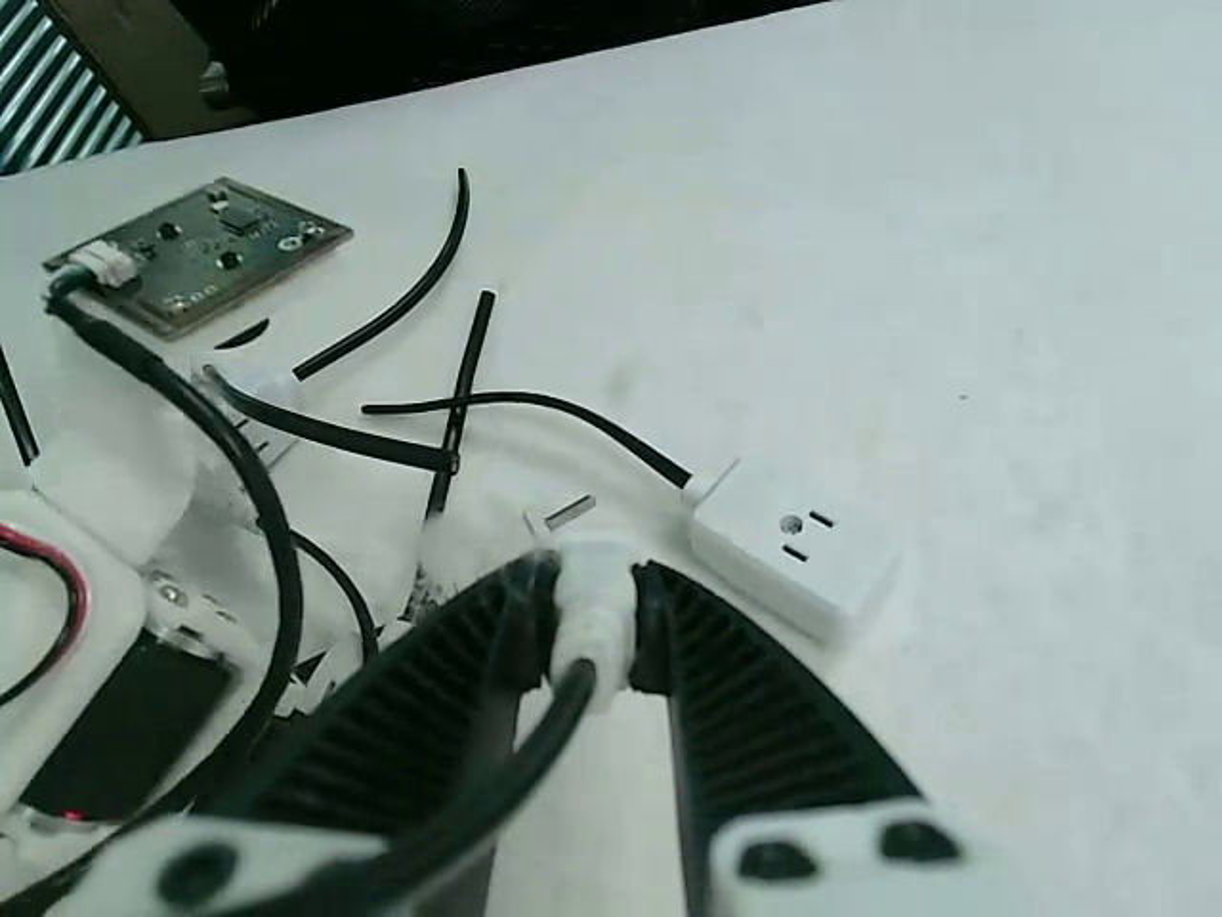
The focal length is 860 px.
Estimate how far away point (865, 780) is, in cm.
8.5
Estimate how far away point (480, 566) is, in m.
0.25
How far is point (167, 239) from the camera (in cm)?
36.8
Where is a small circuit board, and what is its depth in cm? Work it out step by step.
Position in the image: (201, 251)
Opposite edges: (108, 304), (286, 201)
Size in the image = √((286 - 108)² + (304 - 201)²) = 206 px
Real size ≈ 8.3 cm
Distance = focal length × real size / size in the image = 860 × 8.3 / 206 = 34.7 cm
